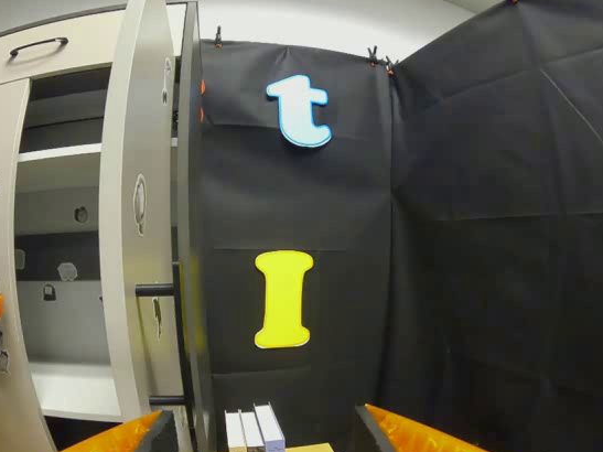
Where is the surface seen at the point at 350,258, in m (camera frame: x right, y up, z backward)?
(0.044, -0.032, -0.313)

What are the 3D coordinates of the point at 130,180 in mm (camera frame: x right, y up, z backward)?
(-33, 11, -62)

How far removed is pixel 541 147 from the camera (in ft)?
0.574

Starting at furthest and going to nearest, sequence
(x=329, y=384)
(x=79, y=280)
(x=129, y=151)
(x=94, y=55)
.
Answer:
(x=329, y=384) > (x=79, y=280) > (x=94, y=55) > (x=129, y=151)

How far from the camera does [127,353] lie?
5.2 cm

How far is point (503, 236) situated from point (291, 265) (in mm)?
171

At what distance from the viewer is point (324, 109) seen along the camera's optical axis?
322 millimetres

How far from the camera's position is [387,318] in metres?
0.314

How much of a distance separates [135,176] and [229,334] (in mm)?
240

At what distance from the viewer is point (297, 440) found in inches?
11.12

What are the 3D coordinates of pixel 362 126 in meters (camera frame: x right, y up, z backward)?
(0.061, 0.111, -0.332)

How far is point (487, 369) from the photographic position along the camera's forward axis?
19.9 cm

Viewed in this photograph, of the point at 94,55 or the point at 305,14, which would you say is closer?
the point at 94,55

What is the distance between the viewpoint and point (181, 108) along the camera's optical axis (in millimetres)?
134

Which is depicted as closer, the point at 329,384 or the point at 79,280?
the point at 79,280

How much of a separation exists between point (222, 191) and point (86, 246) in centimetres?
12.5

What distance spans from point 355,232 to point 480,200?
0.121m

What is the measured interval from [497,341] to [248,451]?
17.1 cm

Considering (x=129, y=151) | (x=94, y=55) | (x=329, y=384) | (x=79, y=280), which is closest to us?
(x=129, y=151)

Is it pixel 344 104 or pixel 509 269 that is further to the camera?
pixel 344 104

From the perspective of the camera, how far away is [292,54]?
0.325m

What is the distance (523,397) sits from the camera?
0.539ft

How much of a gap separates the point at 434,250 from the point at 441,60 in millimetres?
189
